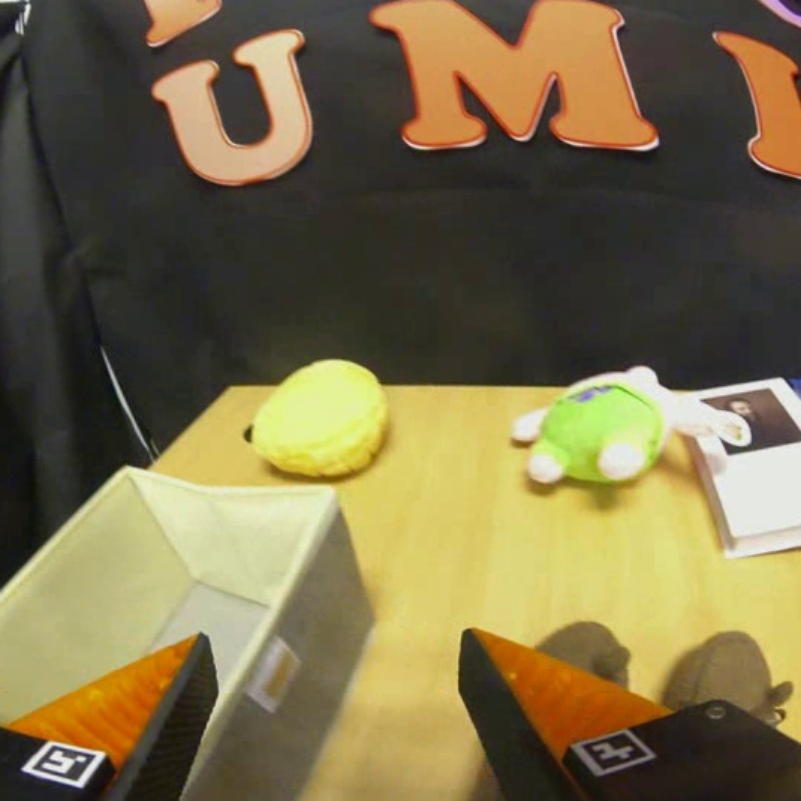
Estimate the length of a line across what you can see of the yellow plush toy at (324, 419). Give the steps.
Actual span ≈ 15.5 cm
Endpoints: (252, 419), (388, 419)
Span in pixels = 388 − 252 = 136 px
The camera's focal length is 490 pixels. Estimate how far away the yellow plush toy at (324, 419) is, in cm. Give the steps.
Distance = focal length × actual span / span in pixels = 490 × 15.5 / 136 = 55.8 cm
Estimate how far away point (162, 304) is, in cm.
93.5
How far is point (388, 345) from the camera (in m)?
0.810
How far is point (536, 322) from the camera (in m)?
0.687
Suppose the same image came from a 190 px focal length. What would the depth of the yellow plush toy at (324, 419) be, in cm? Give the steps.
Distance = focal length × actual span / span in pixels = 190 × 15.5 / 136 = 21.7 cm
